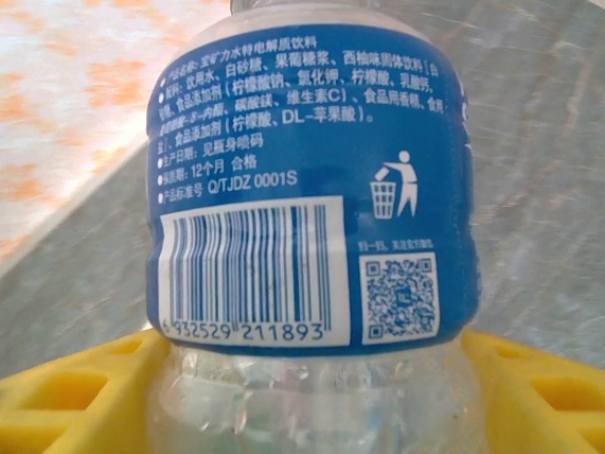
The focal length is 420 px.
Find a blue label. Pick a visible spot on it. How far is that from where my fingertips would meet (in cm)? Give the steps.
Where the fingertips would meet: pixel (321, 351), depth ≈ 9.3 cm
Blue label: pixel (312, 199), depth ≈ 6.0 cm
Forward = object depth - fingertip depth = 6.0 - 9.3 = -3.3 cm
Right of the fingertips ≈ -0.2 cm
Down from the fingertips ≈ -3.5 cm
Straight-line distance = √(forward² + right² + down²) = √((-3.3)² + (-0.2)² + (-3.5)²) = 4.8 cm
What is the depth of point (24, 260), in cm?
40.7
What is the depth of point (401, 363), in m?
0.062
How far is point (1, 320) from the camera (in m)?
0.388
